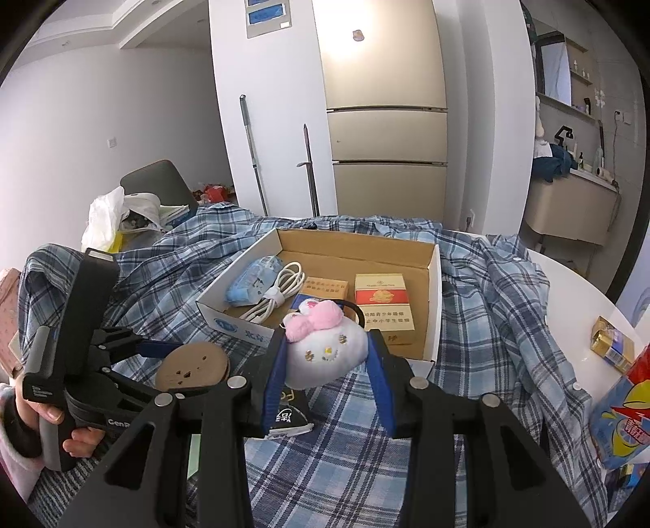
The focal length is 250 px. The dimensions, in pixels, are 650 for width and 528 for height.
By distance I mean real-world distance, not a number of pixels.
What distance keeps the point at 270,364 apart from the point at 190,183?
333.0 cm

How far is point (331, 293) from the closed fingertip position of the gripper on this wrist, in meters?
0.141

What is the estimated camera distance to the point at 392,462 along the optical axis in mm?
138

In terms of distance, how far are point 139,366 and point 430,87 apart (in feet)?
3.943

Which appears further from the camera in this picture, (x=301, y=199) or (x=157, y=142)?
(x=157, y=142)

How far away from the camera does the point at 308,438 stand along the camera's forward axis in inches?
6.37

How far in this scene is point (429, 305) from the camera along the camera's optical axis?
0.849 feet

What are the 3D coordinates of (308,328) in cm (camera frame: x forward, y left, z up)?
(10.4, 0.7, -2.4)

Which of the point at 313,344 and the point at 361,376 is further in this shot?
the point at 361,376

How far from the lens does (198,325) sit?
0.892 feet

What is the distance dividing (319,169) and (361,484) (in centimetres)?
169.0

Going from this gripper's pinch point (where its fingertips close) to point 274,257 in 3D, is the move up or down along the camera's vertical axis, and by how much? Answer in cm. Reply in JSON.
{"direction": "up", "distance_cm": 5.4}

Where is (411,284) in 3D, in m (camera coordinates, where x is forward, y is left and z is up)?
(0.299, -0.109, -0.016)

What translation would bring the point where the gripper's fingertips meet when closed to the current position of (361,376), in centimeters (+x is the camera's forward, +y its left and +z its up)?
(7.7, -3.2, -5.7)

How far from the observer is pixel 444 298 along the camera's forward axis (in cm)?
27.2

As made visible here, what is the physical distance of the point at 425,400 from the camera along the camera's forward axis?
6.1cm

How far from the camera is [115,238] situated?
1.214 ft

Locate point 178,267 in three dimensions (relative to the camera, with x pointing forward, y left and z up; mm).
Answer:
(354, 236, 7)

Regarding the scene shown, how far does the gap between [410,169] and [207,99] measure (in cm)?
316.6

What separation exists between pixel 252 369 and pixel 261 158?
1824mm

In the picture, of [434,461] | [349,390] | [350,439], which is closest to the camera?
[434,461]

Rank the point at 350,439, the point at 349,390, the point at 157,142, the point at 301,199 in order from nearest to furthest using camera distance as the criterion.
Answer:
the point at 350,439
the point at 349,390
the point at 301,199
the point at 157,142

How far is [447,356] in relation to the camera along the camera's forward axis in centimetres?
20.8

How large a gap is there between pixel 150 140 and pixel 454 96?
9.369 feet

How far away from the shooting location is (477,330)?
0.220 m

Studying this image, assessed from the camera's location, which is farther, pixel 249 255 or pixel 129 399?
pixel 249 255

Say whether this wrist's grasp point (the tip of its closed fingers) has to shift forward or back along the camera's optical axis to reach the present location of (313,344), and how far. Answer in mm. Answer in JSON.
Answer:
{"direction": "back", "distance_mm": 30}
